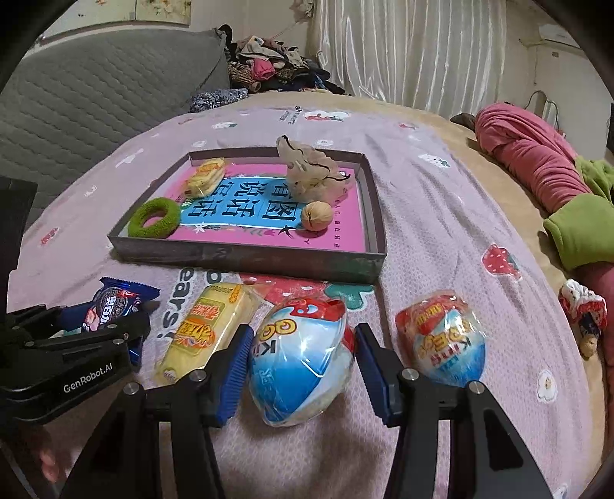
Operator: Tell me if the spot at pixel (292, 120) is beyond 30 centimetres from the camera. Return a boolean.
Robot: true
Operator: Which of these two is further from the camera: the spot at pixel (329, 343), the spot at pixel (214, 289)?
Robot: spot at pixel (214, 289)
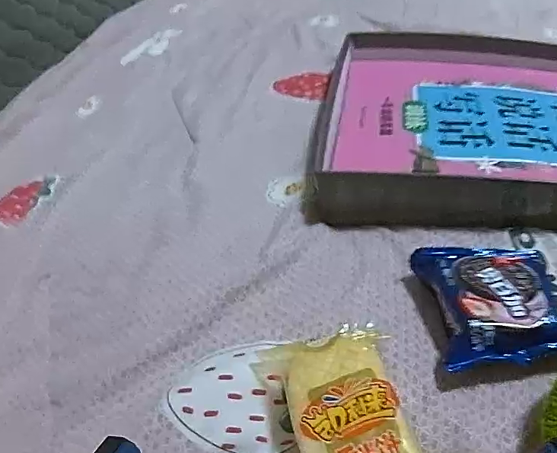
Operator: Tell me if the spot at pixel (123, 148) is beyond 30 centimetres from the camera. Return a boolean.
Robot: true
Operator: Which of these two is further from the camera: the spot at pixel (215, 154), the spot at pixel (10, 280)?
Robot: spot at pixel (215, 154)
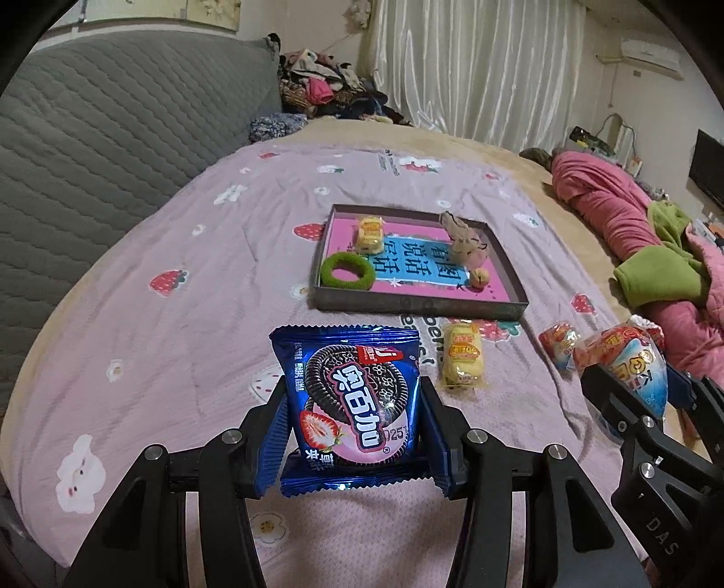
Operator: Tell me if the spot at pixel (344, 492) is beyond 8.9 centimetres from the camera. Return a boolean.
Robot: true
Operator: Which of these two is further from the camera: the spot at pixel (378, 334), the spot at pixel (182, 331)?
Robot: spot at pixel (182, 331)
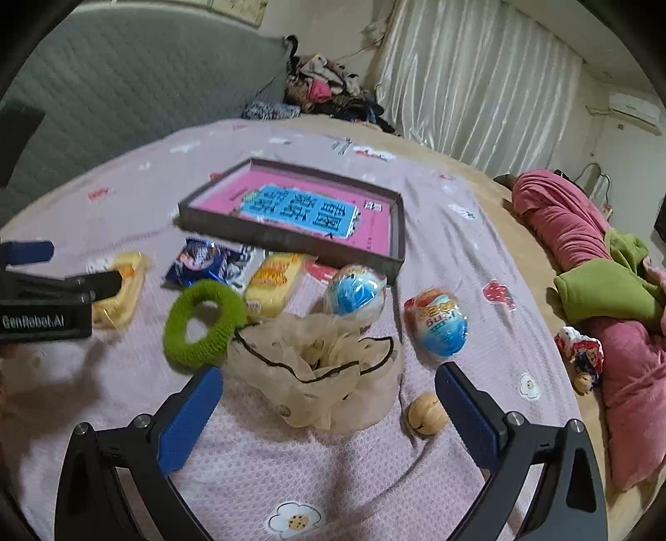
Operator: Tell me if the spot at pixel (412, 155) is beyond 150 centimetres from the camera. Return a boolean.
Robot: false
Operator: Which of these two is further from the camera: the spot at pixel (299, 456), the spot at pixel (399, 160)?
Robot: spot at pixel (399, 160)
